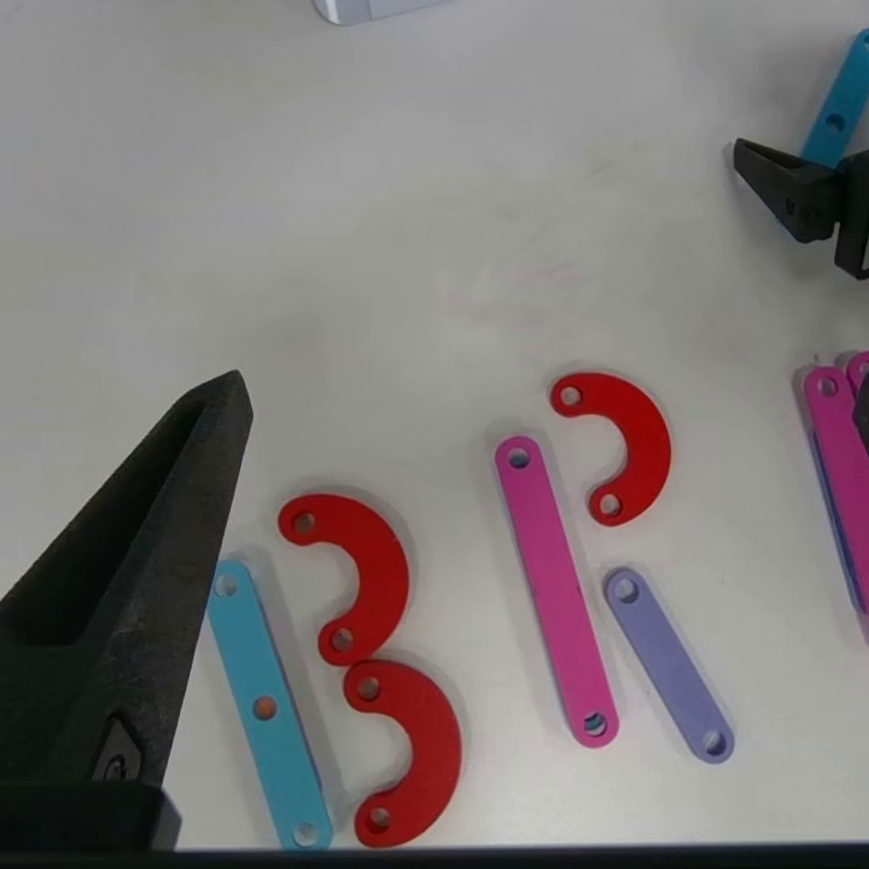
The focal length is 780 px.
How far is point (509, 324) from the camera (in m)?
0.353
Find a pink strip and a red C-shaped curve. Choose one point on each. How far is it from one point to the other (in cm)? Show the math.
Pink strip: pixel (519, 456), depth ~ 33.9 cm
Red C-shaped curve: pixel (337, 520), depth ~ 32.5 cm
Offset in the image plane ~ 8.1 cm
Depth offset = 33.9 - 32.5 = 1.4 cm
Distance = sqrt(offset in the image plane**2 + depth offset**2) = sqrt(8.1**2 + 1.4**2) = 8.2 cm
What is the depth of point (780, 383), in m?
0.357
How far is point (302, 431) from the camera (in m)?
0.337
